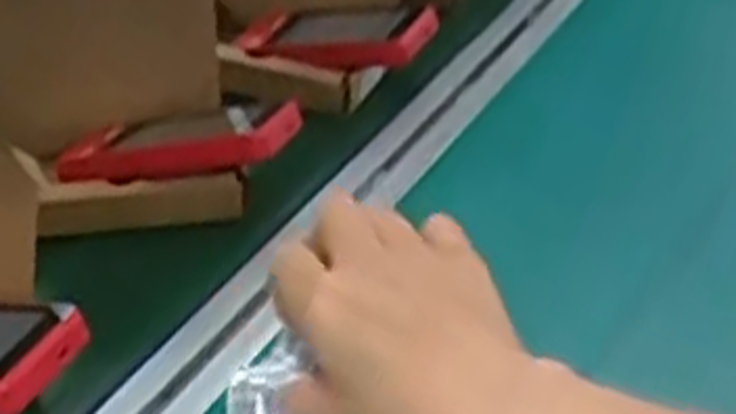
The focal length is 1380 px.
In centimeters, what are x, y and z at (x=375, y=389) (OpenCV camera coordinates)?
(0.2, 6.1, 45.9)

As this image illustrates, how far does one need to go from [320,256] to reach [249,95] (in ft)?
1.368

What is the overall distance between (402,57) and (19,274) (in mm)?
351

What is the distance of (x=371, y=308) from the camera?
0.466m

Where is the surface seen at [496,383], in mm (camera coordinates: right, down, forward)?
(42, 57, 449)

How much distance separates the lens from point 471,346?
453 millimetres

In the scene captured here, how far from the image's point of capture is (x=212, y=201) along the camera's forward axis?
75.3 cm

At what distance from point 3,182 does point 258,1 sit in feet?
1.337

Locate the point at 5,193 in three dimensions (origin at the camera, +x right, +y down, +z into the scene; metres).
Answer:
(-0.158, -0.006, 0.598)

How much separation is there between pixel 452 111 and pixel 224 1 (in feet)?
0.591

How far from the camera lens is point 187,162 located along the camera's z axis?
739mm

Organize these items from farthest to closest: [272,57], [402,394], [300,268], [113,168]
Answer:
1. [272,57]
2. [113,168]
3. [300,268]
4. [402,394]

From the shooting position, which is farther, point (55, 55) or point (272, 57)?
point (272, 57)

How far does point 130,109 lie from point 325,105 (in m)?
0.141

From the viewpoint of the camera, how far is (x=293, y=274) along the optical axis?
1.658 ft

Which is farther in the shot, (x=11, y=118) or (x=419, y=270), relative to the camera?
(x=11, y=118)

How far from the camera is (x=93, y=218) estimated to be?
29.66 inches

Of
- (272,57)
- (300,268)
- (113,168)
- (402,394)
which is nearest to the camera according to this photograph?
(402,394)

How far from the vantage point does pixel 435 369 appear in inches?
17.80

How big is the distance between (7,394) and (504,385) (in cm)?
21.3

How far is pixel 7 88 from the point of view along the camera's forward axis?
2.627ft

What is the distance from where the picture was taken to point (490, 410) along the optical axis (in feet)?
1.467

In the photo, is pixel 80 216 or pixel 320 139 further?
pixel 320 139
